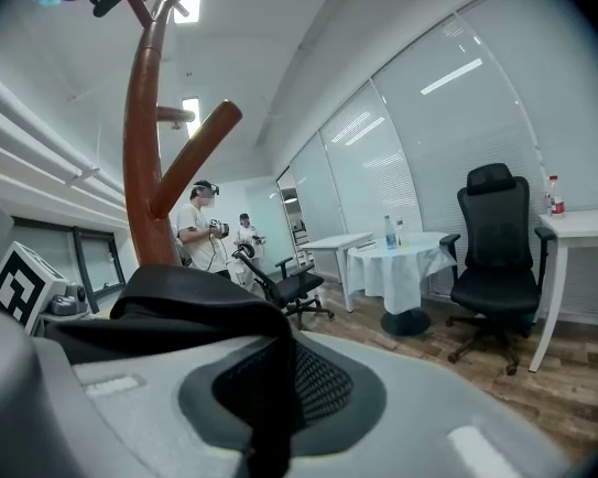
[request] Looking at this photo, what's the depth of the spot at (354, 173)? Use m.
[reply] ~2.02 m
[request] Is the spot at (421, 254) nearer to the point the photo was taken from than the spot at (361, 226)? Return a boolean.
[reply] true
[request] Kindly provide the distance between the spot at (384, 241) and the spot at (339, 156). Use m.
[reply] ~1.43 m
